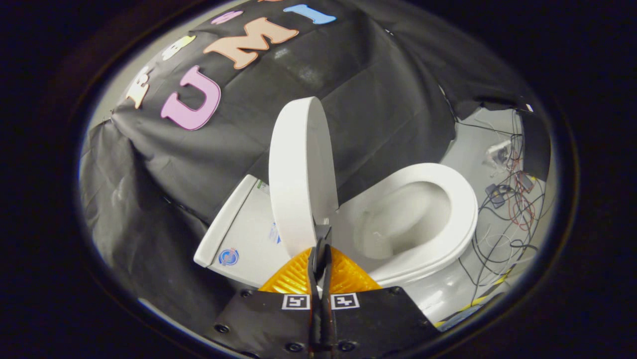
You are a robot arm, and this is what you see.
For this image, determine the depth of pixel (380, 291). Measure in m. About 0.066 m
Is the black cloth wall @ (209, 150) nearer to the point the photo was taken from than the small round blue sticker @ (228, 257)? No
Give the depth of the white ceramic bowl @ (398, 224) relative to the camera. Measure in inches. About 16.7 in
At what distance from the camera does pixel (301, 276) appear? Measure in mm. About 93 mm
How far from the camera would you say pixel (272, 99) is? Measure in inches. About 21.2 in
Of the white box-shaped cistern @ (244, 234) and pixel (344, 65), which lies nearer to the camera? The white box-shaped cistern @ (244, 234)
